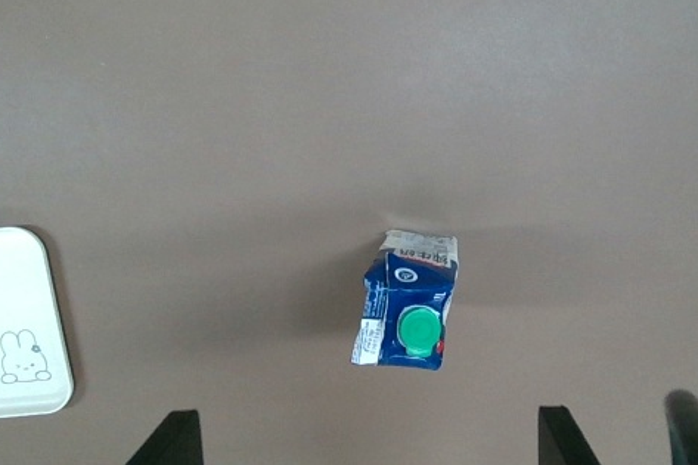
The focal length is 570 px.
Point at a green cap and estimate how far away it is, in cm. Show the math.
Location: (419, 324)
Edges: (419, 306), (419, 356)
Size in pixels = 356 - 306 = 50 px
Actual size ≈ 3.6 cm
Depth = focal length × actual size / size in pixels = 570 × 3.6 / 50 = 41.0 cm
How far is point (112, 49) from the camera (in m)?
0.599
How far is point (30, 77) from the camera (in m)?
0.607
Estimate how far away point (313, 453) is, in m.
0.664
